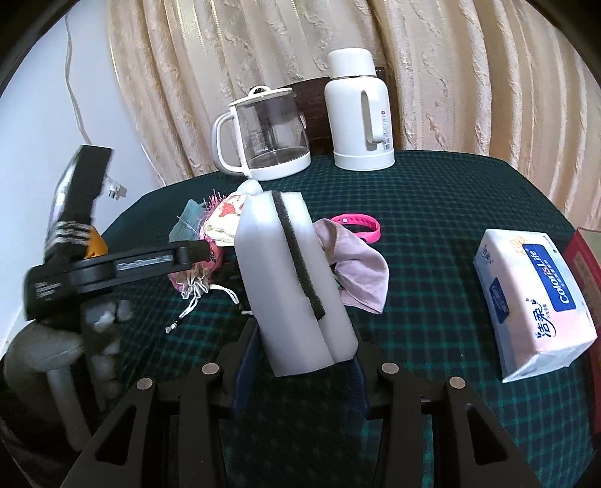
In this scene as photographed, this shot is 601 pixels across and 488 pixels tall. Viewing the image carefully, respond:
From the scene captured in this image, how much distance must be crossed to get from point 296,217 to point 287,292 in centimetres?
3.7

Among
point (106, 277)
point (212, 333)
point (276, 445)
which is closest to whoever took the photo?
point (106, 277)

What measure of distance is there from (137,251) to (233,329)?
0.368 ft

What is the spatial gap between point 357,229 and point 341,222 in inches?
0.86

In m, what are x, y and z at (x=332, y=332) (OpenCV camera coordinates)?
(0.013, 0.029, 0.096)

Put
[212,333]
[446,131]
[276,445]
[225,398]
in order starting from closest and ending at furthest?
[225,398] → [276,445] → [212,333] → [446,131]

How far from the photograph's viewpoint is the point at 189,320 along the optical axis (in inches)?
8.36

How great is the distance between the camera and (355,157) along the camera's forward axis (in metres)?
0.385

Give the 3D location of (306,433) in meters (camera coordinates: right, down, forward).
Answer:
(0.003, 0.109, 0.121)

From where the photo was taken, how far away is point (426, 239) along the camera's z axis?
0.756ft

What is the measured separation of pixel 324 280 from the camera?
10.3 cm

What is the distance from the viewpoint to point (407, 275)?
0.661 feet

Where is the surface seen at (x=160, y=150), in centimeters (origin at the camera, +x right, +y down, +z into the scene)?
(-52.9, -42.6, 67.0)

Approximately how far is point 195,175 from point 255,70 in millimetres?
418

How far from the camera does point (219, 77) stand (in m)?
0.452

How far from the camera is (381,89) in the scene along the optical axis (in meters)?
0.302

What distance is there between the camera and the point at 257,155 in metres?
0.421

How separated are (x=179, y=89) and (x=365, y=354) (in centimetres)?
81.9

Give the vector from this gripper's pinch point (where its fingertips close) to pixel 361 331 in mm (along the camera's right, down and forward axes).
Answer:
(45, 15, 42)

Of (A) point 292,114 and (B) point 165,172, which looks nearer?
(A) point 292,114

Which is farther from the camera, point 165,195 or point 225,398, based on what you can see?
point 165,195

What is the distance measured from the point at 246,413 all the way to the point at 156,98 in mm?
900

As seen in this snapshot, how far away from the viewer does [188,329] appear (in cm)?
20.5

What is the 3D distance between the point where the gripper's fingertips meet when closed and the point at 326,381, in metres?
0.051

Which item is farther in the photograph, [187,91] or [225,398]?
[187,91]

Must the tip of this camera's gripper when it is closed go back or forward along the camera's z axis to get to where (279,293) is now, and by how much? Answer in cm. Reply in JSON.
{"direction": "back", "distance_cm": 3.0}

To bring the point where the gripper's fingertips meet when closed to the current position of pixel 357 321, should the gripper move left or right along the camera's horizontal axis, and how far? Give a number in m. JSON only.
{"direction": "right", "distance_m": 0.043}
